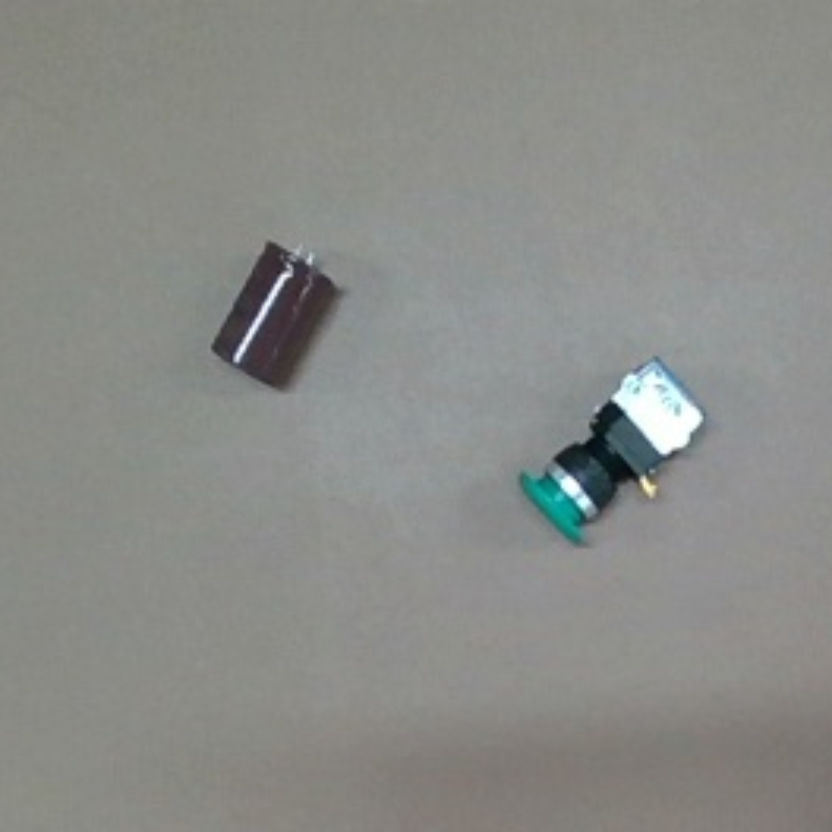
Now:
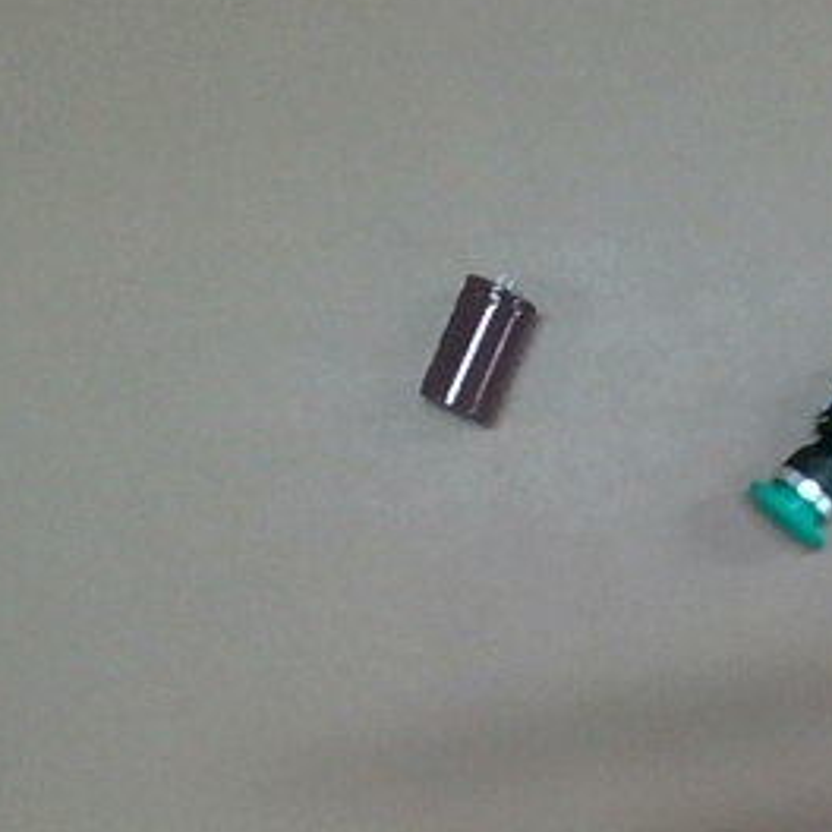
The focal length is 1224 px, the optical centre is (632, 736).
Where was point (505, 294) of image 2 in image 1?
[300, 266]
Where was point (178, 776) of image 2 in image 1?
out of view
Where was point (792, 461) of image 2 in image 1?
[560, 458]
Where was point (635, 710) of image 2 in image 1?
[396, 678]
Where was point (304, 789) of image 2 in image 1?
[70, 717]
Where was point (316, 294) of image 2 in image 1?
[126, 242]
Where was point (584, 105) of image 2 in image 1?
[400, 95]
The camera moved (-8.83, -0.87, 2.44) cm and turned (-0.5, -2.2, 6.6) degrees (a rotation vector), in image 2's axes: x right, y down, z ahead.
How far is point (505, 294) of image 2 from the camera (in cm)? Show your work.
Same point in image 1: (300, 266)
Lens distortion: small
Without the rotation = (300, 266) rotated by (0.5, 2.2, -6.6) degrees = (297, 297)
Disparity in x = 297 - 505 = -208 px
Pixels from centre = 297 - 632 = -335 px
Depth = (focal length · move right - pixels from centre · move ahead) / disparity = (1224 · (-8.83) - (-335) · 2.44) / (-208) = (-10807.92 - (-817.4)) / (-208) = -9990.52 / (-208) = 48.0 cm
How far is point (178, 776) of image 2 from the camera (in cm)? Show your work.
Same point in image 1: out of view, so can't triangulate
Estimated depth ≈ 53.1 cm
